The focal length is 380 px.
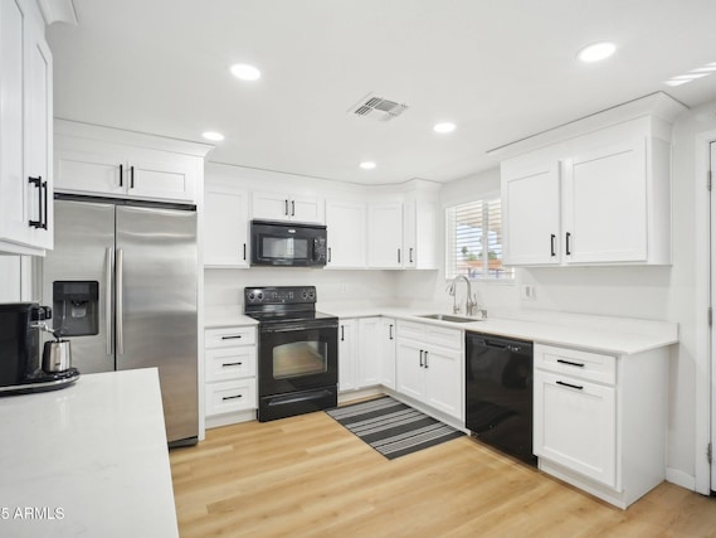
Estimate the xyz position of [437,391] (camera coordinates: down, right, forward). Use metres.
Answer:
(1.08, 0.71, 3.38)

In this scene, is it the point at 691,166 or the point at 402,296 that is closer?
the point at 691,166

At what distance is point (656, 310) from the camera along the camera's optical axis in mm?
2445

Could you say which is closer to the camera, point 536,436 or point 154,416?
point 154,416

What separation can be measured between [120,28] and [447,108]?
1731mm

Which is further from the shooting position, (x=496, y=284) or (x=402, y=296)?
(x=402, y=296)

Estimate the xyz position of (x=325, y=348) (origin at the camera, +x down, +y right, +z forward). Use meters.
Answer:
(0.79, -0.32, 3.83)

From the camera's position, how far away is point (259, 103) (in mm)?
2392

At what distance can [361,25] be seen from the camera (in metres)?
1.62

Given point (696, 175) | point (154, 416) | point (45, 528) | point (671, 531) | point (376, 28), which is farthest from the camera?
point (696, 175)

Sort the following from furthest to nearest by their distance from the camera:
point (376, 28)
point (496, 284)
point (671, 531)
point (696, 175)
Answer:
point (496, 284), point (696, 175), point (671, 531), point (376, 28)

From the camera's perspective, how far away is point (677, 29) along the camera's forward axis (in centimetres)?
157

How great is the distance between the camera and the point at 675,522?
1.99 meters

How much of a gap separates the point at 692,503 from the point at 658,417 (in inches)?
18.5

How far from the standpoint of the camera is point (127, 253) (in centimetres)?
288

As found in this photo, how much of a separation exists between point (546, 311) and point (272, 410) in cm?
256

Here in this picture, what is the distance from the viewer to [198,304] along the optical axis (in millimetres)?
3101

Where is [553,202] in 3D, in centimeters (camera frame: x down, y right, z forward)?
(-48, 142, 272)

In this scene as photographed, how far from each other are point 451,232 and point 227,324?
253cm

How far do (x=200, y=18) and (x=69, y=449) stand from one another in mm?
1604

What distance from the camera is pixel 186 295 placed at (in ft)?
9.98

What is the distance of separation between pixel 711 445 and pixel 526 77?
95.4 inches

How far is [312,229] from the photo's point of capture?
4.09 metres
